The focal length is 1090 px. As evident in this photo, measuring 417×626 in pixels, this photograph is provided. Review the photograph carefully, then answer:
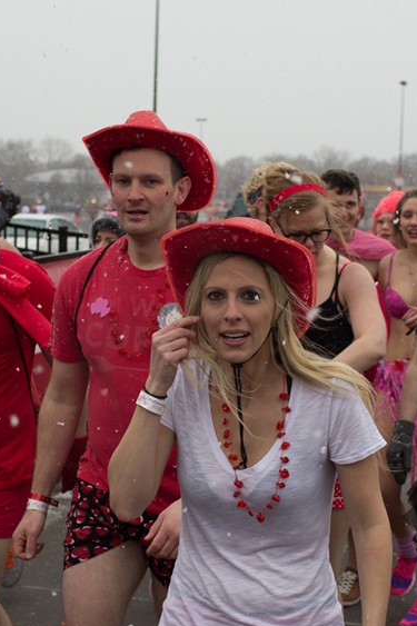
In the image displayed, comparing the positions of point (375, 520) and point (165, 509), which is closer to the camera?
point (375, 520)

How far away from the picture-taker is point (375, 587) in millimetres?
2706

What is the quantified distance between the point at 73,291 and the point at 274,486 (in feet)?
4.18

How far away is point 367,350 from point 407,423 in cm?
52

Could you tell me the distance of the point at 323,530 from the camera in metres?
2.79

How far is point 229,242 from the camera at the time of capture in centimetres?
284

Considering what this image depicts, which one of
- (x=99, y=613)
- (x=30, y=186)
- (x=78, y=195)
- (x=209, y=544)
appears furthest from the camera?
(x=30, y=186)

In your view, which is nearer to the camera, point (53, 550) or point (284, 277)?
point (284, 277)

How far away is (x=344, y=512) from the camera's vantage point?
4309 mm

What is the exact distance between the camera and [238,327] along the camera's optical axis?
278cm

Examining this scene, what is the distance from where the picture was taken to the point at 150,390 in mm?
2835

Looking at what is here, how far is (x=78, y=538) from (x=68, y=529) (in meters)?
0.09

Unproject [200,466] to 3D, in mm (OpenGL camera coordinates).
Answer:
(-20, -391, -2771)

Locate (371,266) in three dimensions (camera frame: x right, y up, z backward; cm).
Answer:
(99, 28, -661)

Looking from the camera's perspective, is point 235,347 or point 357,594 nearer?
point 235,347

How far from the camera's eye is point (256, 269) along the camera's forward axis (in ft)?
9.34

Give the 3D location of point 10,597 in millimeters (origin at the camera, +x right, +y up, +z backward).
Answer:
(-1036, -1490, -5683)

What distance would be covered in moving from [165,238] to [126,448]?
0.56 meters

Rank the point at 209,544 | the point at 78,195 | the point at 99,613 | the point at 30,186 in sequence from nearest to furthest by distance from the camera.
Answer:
the point at 209,544 < the point at 99,613 < the point at 78,195 < the point at 30,186

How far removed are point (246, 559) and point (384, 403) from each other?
3.36 metres

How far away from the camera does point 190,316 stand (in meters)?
2.86

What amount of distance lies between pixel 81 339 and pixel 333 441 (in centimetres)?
116

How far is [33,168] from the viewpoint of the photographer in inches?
1008
